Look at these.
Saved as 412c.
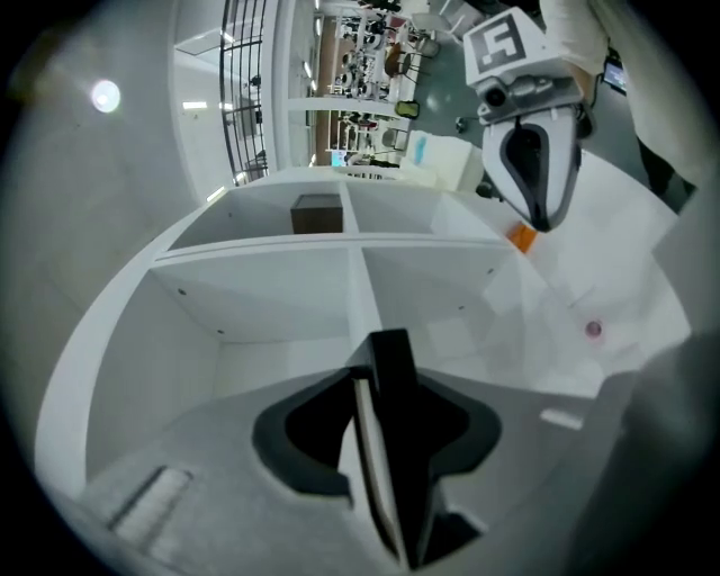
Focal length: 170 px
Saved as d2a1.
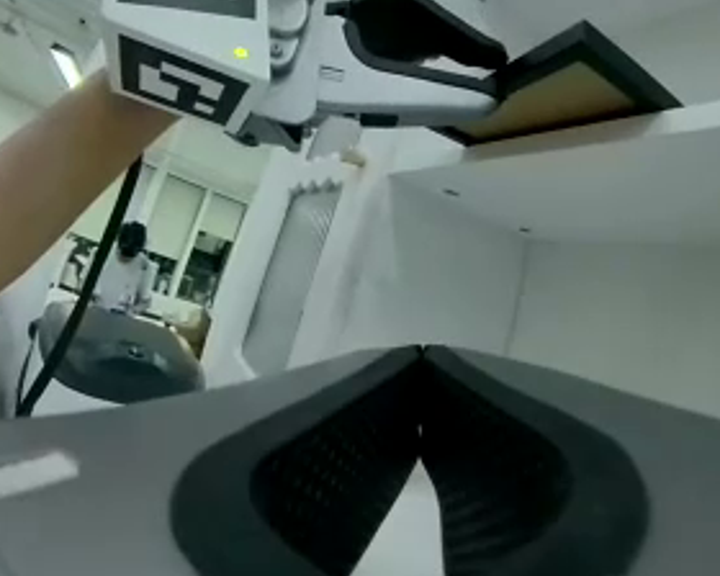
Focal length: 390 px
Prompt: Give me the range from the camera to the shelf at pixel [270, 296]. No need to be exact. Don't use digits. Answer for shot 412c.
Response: twenty-five centimetres

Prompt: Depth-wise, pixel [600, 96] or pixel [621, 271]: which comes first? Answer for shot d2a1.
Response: pixel [600, 96]

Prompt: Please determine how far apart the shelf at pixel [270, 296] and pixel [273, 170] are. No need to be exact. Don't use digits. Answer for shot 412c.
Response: four hundred six centimetres

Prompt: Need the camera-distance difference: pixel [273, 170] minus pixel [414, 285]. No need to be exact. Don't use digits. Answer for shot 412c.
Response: two hundred sixty-four centimetres

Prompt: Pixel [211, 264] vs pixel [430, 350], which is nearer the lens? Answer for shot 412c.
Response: pixel [211, 264]

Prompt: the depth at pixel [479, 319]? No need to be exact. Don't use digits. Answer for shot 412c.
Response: thirty-seven centimetres

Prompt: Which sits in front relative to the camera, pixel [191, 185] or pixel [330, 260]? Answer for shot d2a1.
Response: pixel [330, 260]

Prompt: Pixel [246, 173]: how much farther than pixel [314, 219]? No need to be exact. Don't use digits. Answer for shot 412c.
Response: two hundred seventy-three centimetres

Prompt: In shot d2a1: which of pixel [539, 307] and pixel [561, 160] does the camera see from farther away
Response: pixel [539, 307]

